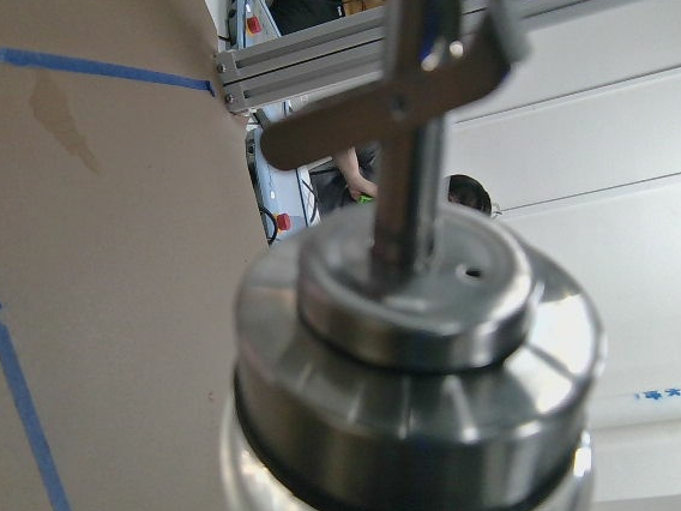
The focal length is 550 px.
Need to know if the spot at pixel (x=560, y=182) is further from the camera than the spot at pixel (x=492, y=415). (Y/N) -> Y.
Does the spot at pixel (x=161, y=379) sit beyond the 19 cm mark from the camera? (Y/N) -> Y.
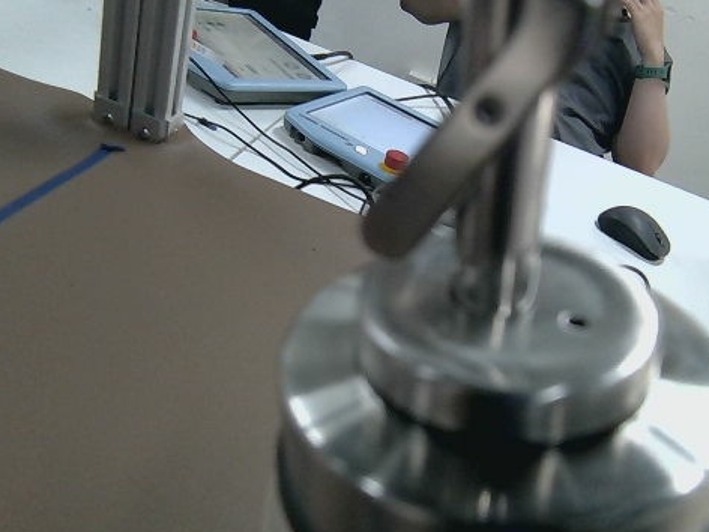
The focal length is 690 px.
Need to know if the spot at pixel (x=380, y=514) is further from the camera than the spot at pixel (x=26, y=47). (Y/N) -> N.
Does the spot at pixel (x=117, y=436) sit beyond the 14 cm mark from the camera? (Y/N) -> Y.
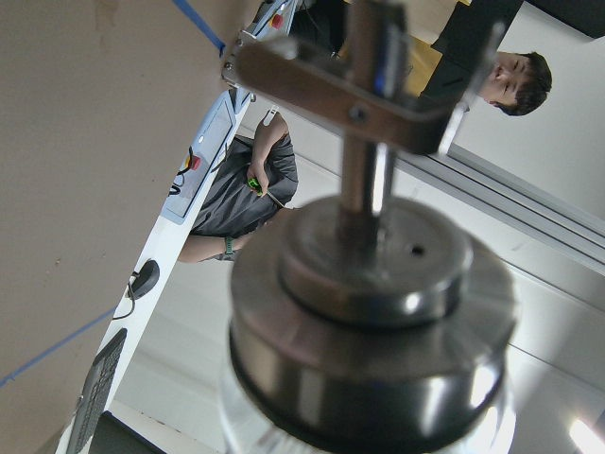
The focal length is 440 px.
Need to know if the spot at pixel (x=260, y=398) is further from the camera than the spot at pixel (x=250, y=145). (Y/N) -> N.
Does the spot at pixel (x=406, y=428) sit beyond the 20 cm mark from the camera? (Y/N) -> N.
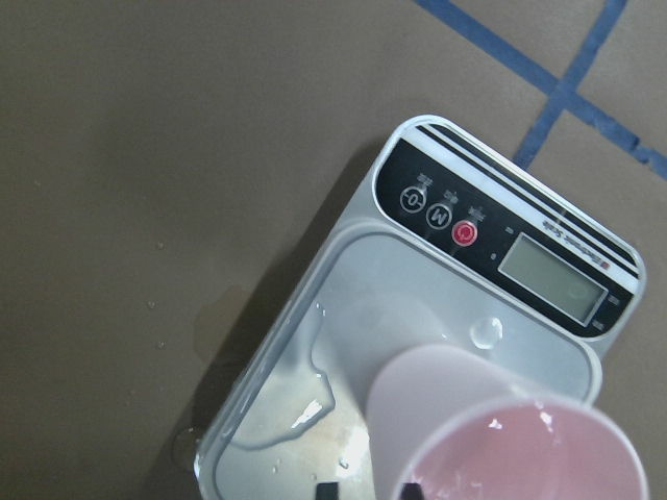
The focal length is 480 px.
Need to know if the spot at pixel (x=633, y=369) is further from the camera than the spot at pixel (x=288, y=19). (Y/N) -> Y.
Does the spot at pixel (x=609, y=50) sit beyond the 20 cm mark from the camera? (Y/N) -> Y.
